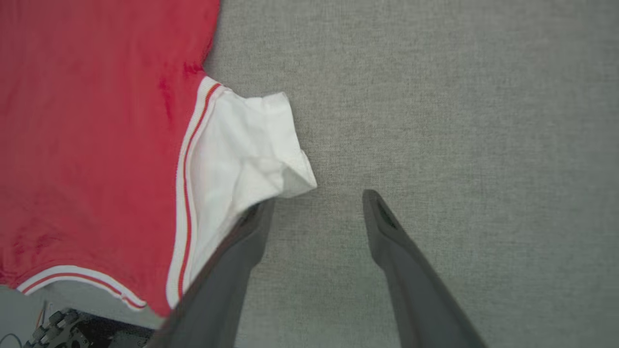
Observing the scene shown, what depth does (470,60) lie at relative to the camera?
14.0cm

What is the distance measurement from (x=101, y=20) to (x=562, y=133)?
13.52 inches

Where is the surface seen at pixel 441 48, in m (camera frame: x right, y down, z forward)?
(0.082, -0.077, 0.144)

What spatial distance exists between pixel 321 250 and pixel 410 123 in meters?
0.096

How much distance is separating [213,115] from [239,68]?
1.60 inches

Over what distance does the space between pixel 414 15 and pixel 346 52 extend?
0.048 meters

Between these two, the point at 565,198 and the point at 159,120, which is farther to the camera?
the point at 159,120

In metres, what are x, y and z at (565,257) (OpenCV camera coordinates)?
(0.143, 0.047, 0.124)

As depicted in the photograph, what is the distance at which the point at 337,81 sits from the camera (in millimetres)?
153

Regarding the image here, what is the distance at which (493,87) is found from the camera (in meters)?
0.136

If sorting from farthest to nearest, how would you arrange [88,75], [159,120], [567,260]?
[88,75]
[159,120]
[567,260]

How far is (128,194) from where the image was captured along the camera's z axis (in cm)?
17.2

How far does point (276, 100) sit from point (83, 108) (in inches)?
6.77

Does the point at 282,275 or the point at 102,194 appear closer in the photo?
the point at 282,275

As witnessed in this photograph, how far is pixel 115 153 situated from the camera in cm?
17.8

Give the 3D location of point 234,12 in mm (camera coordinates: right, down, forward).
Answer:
(-55, -119, 172)

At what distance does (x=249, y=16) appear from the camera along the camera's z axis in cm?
17.0

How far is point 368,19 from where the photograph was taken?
153mm

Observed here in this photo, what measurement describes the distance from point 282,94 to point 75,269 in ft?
0.732

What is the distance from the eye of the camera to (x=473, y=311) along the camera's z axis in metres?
0.134

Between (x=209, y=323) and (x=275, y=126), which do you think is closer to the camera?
(x=209, y=323)

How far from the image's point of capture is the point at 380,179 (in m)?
0.145

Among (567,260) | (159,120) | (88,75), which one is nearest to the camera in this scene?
(567,260)
